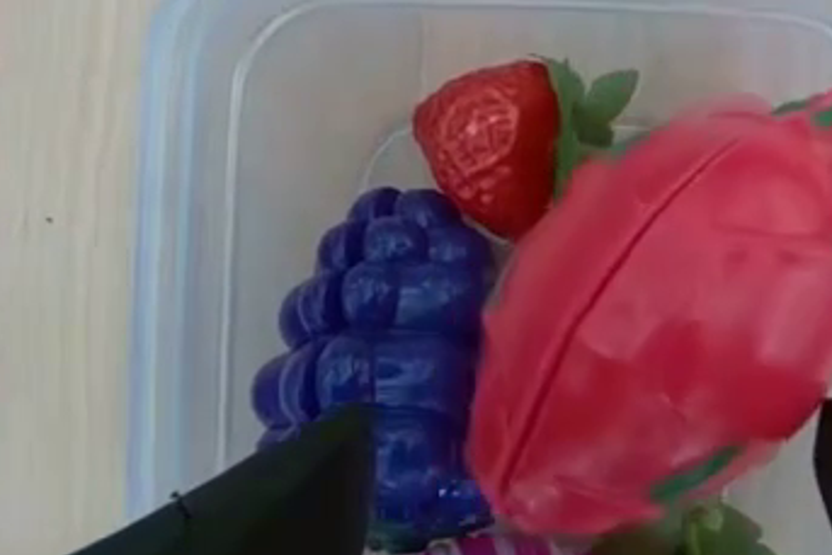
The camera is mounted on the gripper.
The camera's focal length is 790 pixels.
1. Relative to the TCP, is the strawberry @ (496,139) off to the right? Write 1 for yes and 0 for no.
0
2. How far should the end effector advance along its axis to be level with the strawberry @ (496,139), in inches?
1.6
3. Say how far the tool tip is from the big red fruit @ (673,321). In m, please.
0.021
